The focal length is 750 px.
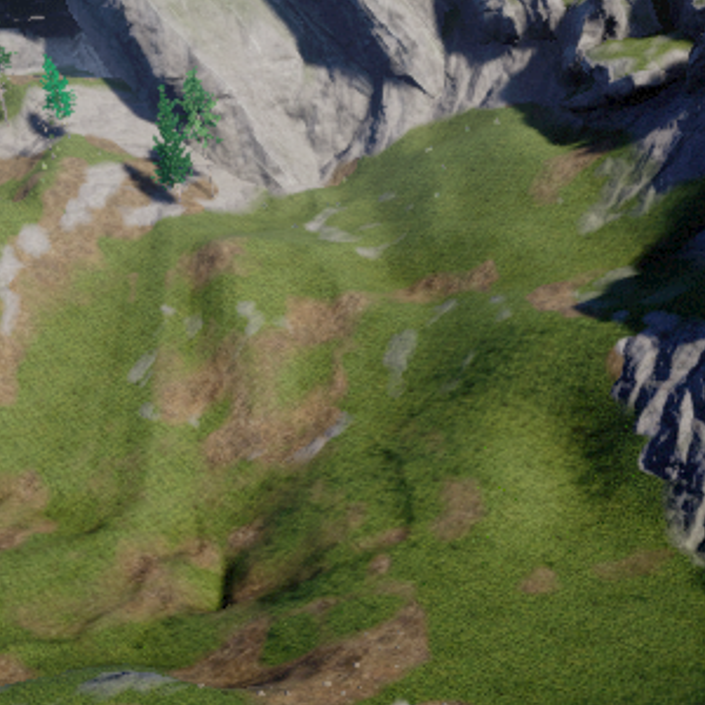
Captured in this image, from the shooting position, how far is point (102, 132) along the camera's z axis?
247 ft

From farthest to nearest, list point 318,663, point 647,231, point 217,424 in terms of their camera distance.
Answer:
point 647,231 → point 217,424 → point 318,663

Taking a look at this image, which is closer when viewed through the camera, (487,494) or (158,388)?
(487,494)

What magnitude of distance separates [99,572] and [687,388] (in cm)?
3160

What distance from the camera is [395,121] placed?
255 feet

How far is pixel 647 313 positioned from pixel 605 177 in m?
21.0

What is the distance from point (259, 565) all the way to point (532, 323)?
21.6 meters

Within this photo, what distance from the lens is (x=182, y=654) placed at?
3370 cm

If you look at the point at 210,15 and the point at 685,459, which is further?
the point at 210,15

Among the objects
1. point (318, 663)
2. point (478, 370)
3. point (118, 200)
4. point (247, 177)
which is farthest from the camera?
point (247, 177)

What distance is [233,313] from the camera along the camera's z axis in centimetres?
5600

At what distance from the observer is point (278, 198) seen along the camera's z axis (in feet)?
244

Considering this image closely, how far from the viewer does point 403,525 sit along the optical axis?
38587mm

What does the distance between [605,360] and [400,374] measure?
42.2 feet

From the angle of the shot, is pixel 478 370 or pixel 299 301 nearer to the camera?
pixel 478 370

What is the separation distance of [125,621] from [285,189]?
4943 centimetres

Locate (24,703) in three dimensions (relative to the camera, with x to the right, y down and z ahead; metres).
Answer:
(-11.82, 12.63, 25.65)

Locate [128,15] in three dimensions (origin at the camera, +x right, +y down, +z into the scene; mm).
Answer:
(-23826, -35478, 76407)

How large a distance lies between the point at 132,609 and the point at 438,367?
23749 millimetres

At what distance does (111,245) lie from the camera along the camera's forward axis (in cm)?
6425

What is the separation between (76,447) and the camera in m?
49.2

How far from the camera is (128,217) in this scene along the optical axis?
2628 inches

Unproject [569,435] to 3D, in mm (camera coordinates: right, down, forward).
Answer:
(11169, 4417, 41866)
